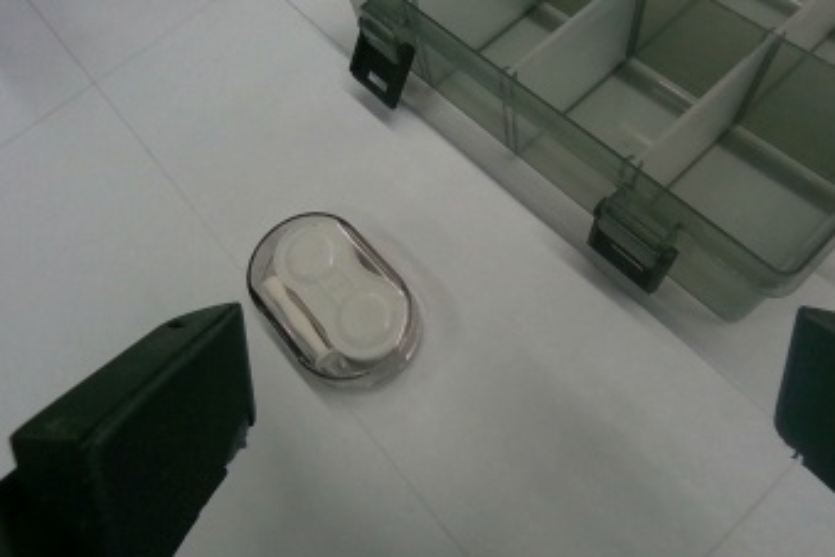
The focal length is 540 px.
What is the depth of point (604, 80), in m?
0.206
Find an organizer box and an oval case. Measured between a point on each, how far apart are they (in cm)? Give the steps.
Organizer box: at (693, 112), depth ≈ 14.9 cm
Oval case: at (333, 299), depth ≈ 17.0 cm
Offset across the image ≈ 11.7 cm
Depth offset = 17.0 − 14.9 = 2.1 cm
Total distance = √(offset across the image² + depth offset²) = √(11.7² + 2.1²) = 11.9 cm
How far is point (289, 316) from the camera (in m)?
0.170
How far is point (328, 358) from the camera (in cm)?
16.3
